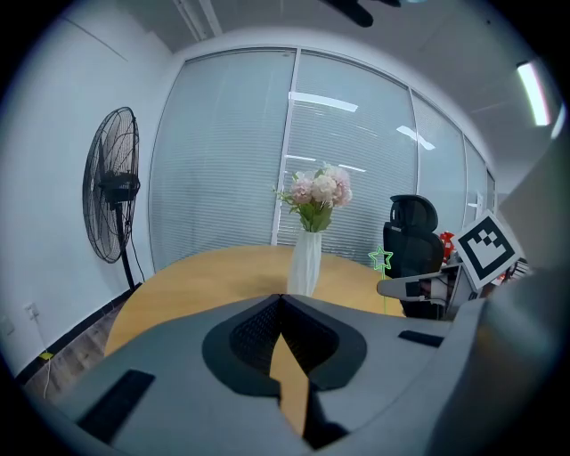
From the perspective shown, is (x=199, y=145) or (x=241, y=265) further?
(x=199, y=145)

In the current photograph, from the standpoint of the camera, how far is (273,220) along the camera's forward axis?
2.863ft

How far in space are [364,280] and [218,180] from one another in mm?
1020

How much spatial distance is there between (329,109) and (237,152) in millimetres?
718

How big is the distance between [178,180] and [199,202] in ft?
0.849

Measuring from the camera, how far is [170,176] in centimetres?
82.5

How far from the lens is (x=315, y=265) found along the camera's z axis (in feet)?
0.967

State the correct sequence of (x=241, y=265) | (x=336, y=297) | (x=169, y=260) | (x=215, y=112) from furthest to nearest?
(x=169, y=260), (x=215, y=112), (x=241, y=265), (x=336, y=297)

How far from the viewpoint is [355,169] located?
0.826 m

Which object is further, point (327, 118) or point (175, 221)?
point (175, 221)

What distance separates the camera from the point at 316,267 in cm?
29.8

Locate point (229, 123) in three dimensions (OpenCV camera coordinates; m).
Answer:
(-0.378, -0.730, 0.766)

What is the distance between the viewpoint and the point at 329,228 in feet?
2.922

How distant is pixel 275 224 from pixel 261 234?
0.389 feet

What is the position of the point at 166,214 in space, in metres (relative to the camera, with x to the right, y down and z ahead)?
(-0.927, -0.106, 0.875)

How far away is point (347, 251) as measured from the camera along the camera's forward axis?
0.918 metres

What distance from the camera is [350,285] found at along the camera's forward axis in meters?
0.472
